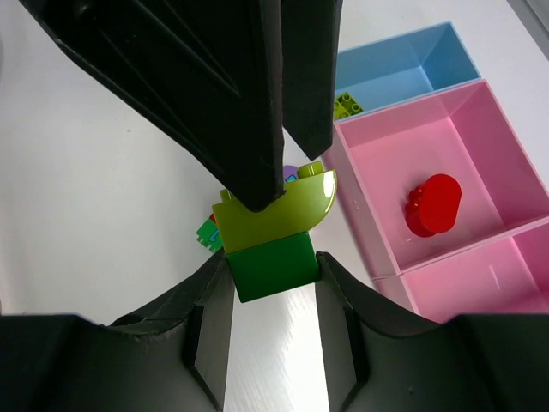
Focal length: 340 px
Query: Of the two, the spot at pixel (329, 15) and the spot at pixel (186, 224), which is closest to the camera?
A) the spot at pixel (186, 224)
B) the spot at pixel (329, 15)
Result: B
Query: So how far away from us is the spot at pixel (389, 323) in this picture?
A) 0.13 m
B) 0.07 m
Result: B
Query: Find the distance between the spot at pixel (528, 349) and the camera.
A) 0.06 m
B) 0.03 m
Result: B
